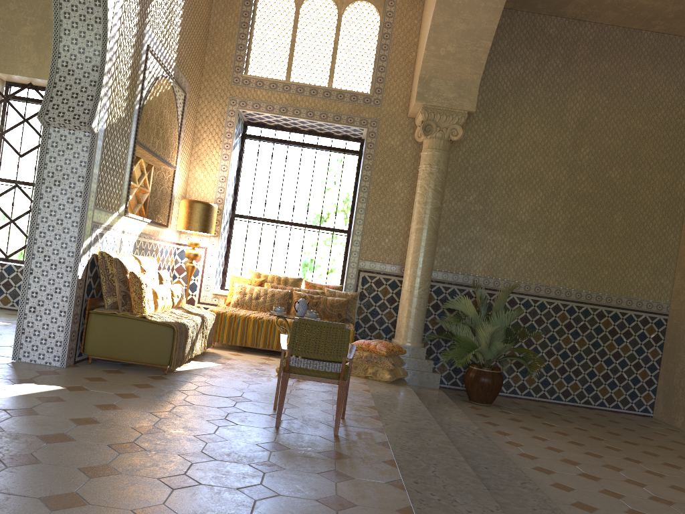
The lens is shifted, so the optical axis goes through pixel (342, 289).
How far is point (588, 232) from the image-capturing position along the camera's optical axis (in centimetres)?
1297

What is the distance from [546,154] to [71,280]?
9.91 metres

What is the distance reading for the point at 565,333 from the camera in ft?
42.7

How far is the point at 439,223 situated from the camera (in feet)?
39.8

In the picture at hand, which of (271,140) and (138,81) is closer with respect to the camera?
(138,81)

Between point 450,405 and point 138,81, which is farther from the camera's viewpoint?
point 450,405

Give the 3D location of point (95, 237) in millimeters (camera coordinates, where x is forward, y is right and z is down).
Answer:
(8242, -3439, -735)

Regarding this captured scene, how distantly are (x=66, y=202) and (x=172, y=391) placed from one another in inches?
113

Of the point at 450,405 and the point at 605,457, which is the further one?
the point at 450,405

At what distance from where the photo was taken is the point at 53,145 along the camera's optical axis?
25.3ft

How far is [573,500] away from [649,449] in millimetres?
4083

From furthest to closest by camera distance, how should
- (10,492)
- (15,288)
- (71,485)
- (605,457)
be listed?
1. (15,288)
2. (605,457)
3. (71,485)
4. (10,492)

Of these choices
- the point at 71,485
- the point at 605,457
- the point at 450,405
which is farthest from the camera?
the point at 450,405

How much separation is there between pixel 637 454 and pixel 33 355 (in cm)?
895

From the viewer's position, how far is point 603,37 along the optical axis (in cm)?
1288

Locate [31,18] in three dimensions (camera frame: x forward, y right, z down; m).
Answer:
(12.58, -6.61, -5.77)

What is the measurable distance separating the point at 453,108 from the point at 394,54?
6.88 ft

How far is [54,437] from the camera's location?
5054mm

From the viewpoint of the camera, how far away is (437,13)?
10.8 metres

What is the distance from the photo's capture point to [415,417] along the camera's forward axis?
26.0ft

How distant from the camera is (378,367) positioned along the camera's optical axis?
10.5m

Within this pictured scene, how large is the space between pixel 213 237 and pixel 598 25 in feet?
31.3

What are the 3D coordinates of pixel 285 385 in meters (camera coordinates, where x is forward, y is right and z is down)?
(6.56, -0.63, 1.06)
